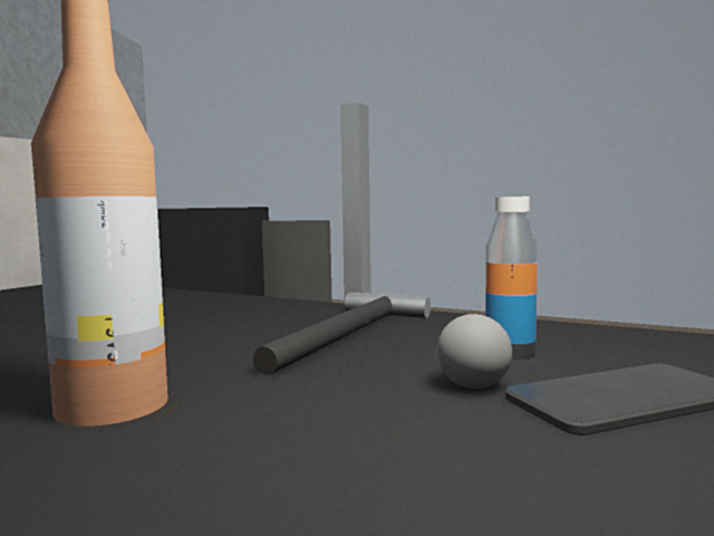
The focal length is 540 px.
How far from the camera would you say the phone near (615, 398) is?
around 0.370m
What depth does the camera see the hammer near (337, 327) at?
around 0.554m
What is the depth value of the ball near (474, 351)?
around 0.391m
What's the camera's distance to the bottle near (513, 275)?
around 0.484m
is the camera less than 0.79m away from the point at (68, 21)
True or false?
true
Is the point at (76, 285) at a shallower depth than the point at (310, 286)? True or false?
true
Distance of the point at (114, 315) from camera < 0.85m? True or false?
true
